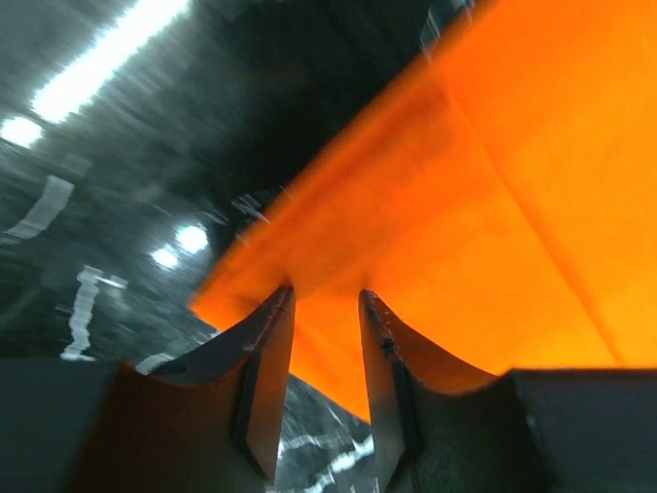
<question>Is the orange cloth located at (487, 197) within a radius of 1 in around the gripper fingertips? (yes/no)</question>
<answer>no</answer>
